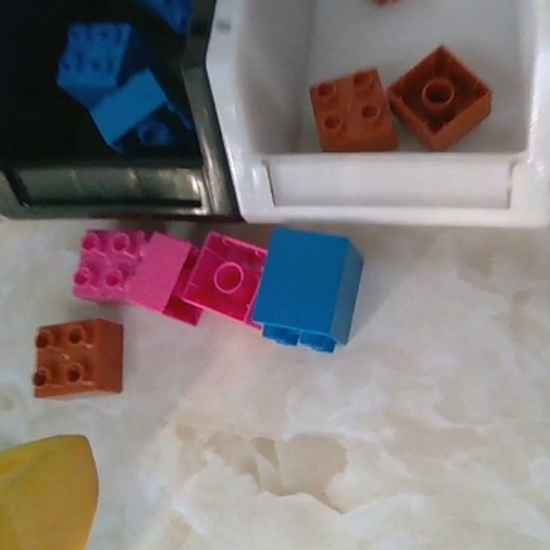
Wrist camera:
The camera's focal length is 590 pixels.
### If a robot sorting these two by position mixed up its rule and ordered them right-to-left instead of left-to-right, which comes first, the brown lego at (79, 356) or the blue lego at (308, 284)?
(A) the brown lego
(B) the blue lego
(B) the blue lego

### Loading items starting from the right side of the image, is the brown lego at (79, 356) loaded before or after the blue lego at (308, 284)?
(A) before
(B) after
(B) after

